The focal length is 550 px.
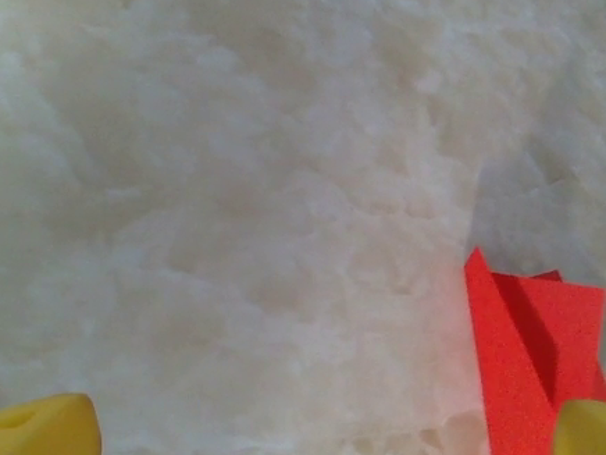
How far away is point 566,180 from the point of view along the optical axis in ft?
1.185

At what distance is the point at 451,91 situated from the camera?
1.107ft

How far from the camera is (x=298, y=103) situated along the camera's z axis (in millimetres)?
281

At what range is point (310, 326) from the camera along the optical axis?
0.245 meters

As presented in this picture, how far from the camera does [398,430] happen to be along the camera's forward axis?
24.7 centimetres

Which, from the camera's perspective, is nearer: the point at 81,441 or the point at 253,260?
the point at 81,441

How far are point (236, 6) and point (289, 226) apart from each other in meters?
0.121

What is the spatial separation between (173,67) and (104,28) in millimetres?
33

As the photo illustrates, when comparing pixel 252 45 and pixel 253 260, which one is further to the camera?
pixel 252 45

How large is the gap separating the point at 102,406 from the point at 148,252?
0.199ft

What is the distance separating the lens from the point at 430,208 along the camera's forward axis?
0.299m

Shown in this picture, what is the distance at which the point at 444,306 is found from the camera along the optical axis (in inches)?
11.08

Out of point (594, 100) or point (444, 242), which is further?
point (594, 100)

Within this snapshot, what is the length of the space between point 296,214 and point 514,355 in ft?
0.399

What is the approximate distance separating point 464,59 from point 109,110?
0.755 feet

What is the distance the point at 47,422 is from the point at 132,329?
13.4cm

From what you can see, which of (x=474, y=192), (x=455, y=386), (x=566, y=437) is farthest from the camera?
(x=474, y=192)

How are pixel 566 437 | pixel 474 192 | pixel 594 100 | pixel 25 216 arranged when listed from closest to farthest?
pixel 566 437 → pixel 25 216 → pixel 474 192 → pixel 594 100

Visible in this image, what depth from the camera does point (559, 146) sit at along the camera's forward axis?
14.53 inches

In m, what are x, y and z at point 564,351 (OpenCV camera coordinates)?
(0.118, 0.056, 0.241)

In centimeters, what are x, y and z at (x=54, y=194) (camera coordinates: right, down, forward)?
(-9.6, -1.3, 21.5)

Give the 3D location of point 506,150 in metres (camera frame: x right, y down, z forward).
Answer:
(0.130, -0.049, 0.343)

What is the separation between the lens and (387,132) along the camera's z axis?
30.2cm
